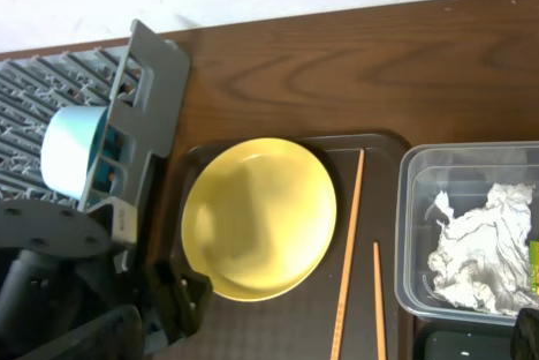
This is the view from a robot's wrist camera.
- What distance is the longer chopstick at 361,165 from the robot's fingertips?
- 0.33 metres away.
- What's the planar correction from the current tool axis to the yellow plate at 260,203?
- In the end effector's frame, pointing the fingers straight at the yellow plate at 260,203 calls for a shift of 0.07 metres to the left and 0.11 metres down.
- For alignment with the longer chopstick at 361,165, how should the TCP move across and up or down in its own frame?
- The gripper should go 0.04 metres to the right and 0.06 metres down.
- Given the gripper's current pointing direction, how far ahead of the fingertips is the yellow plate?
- 0.32 metres ahead.
